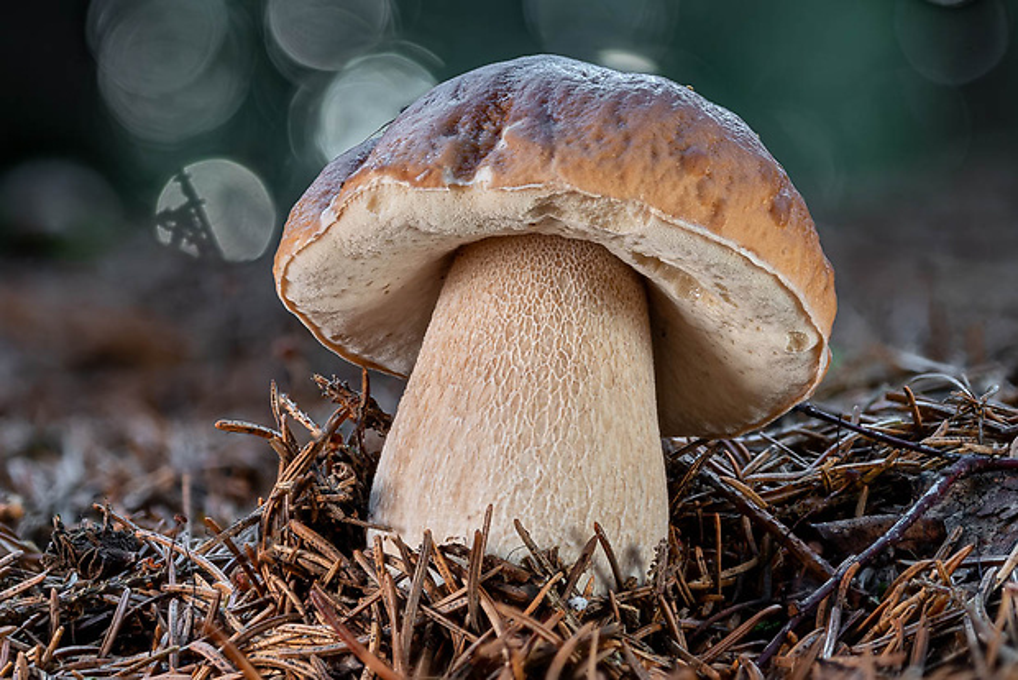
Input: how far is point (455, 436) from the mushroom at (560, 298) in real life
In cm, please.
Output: 3.3 cm
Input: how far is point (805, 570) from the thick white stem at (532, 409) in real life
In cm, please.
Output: 6.0 cm
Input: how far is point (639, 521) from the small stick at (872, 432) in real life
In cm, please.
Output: 6.1 cm
